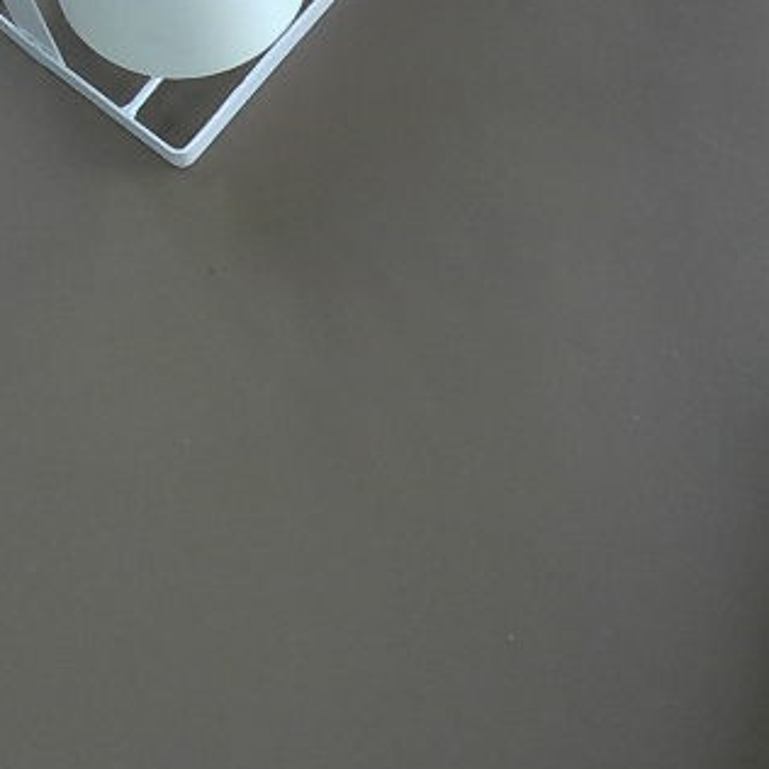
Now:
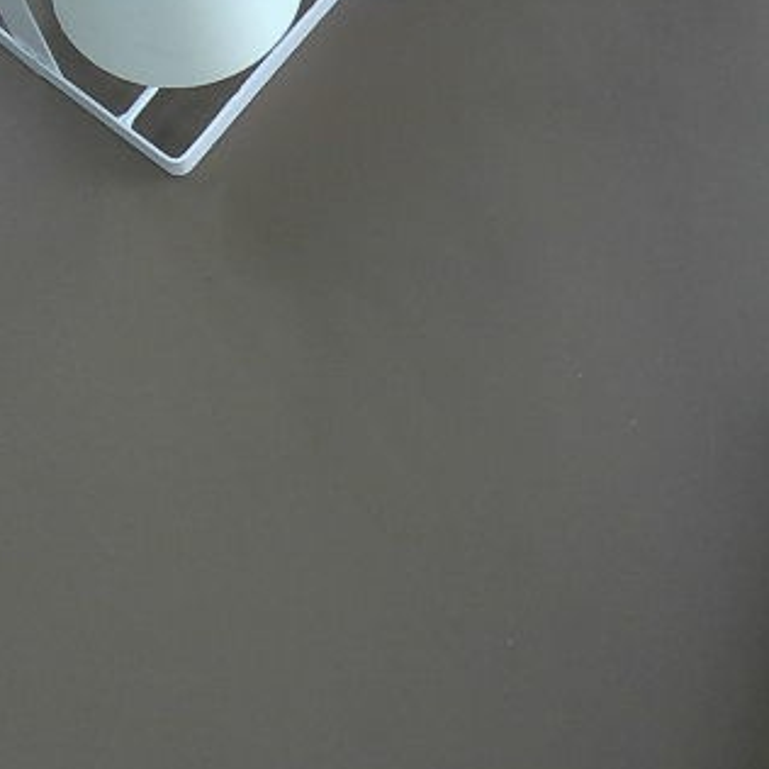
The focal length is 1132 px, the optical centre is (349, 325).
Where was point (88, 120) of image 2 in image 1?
[91, 110]
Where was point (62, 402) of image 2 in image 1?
[63, 393]
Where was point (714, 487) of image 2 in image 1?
[716, 483]
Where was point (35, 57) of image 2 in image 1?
[38, 46]
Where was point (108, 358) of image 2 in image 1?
[110, 349]
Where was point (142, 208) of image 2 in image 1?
[145, 198]
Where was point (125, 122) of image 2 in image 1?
[128, 113]
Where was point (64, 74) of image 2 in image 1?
[67, 63]
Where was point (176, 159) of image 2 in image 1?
[179, 150]
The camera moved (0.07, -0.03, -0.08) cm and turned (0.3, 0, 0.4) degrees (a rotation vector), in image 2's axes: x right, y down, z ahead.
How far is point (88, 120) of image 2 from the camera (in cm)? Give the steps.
Match in image 1: (91, 110)
Lens distortion: small
Corrected for the turn = (91, 110) rotated by (-0.3, 0, -0.4) degrees = (90, 118)
Disparity in x = 90 - 88 = 2 px, too small to triangulate
Estimated depth ≈ 41.8 cm
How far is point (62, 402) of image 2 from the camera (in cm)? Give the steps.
Match in image 1: (63, 393)
Lens distortion: small
Corrected for the turn = (63, 393) rotated by (-0.3, 0, -0.4) degrees = (63, 401)
Disparity in x = 63 - 62 = 1 px, too small to triangulate
Estimated depth ≈ 39.5 cm
